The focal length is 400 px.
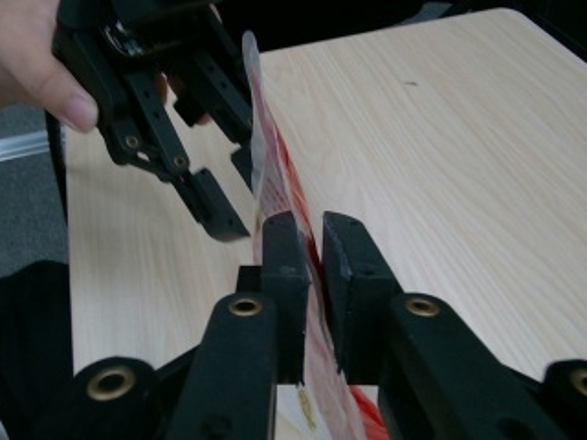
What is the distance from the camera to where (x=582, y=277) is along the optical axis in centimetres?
32.4

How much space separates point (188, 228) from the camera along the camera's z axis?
338mm

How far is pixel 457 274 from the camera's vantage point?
0.322 meters

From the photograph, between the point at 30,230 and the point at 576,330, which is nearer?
the point at 576,330

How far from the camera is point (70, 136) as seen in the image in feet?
1.301

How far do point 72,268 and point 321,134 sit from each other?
260mm

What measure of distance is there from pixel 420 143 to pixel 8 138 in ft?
4.349

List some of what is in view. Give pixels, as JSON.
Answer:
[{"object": "red-printed plastic packet", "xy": [276, 184]}]

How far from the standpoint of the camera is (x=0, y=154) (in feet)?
3.856

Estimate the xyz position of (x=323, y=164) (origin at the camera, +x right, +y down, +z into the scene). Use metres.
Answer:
(0.028, -0.053, 0.383)

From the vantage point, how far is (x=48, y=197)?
111.3cm

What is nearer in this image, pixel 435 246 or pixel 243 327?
pixel 243 327

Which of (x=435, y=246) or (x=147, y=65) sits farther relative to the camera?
(x=435, y=246)

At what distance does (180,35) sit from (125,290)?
19.9cm

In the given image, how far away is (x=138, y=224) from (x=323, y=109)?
0.225 m

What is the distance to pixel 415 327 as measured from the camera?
6.7 cm

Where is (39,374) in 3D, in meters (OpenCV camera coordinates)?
(-0.223, 0.136, 0.336)

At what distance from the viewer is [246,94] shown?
219mm
